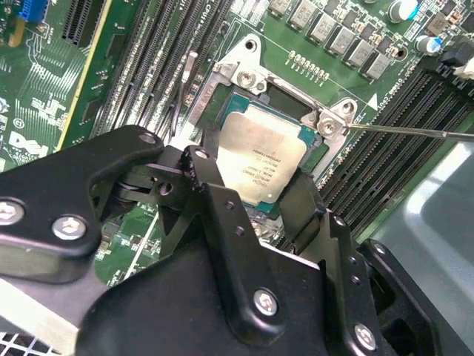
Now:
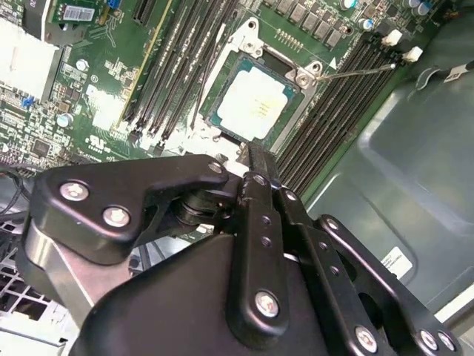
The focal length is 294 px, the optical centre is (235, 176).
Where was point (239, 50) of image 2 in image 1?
[231, 83]
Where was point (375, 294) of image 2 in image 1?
on the gripper
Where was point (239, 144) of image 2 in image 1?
hidden
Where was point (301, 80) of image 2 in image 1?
[324, 127]
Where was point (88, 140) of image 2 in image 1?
hidden
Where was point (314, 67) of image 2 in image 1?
[344, 107]
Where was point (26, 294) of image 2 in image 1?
out of view
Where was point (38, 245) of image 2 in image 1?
out of view
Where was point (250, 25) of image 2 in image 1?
[248, 46]
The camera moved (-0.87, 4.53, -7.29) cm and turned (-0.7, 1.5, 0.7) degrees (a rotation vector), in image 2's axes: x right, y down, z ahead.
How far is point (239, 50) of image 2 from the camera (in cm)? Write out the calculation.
Same point in image 1: (231, 83)
Lens distortion: small
Corrected for the turn = (231, 83) rotated by (0.7, -1.5, -0.7) degrees = (222, 79)
Disparity in y = 79 − 50 = 29 px
Pixels from centre = 79 − 176 = -97 px
Depth = (focal length × move down − pixels from centre × move ahead) ÷ disparity = (294 × 4.53 − (-97) × (-7.29)) ÷ 29 = (1331.82 − 707.13) ÷ 29 = 624.69 ÷ 29 = 21.5 cm
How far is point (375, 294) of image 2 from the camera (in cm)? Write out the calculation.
Same point in image 1: it moves with the camera, so can't triangulate
Depth ≈ 9.9 cm
